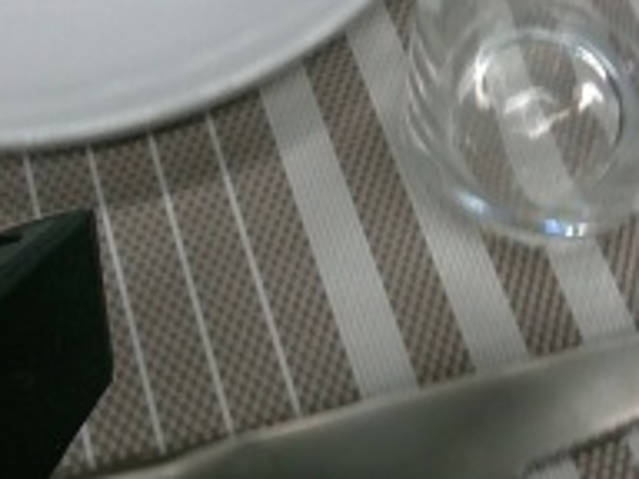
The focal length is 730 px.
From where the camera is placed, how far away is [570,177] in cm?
15.0

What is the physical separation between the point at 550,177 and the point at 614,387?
0.149ft

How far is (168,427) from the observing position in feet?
0.452

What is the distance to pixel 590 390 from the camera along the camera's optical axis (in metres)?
0.131

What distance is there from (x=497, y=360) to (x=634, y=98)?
0.068 m

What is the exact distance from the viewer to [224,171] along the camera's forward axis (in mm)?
153

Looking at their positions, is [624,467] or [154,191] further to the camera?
[154,191]

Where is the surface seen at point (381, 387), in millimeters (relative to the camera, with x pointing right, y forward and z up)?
(12, 139, -28)

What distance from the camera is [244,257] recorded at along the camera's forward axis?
14.8 cm

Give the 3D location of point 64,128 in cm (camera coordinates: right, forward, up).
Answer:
(-4.6, 13.6, 2.0)

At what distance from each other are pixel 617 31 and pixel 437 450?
0.103 meters

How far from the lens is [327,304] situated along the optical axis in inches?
5.67

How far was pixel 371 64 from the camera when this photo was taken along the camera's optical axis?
0.160 m

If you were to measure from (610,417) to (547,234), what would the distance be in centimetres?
3.8

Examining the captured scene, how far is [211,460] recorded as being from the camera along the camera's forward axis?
0.427 ft

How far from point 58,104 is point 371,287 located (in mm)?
69

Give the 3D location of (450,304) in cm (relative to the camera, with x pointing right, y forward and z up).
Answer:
(2.6, 14.3, -1.3)

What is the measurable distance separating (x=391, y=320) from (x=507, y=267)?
0.026 metres

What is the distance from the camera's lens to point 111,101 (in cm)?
13.9
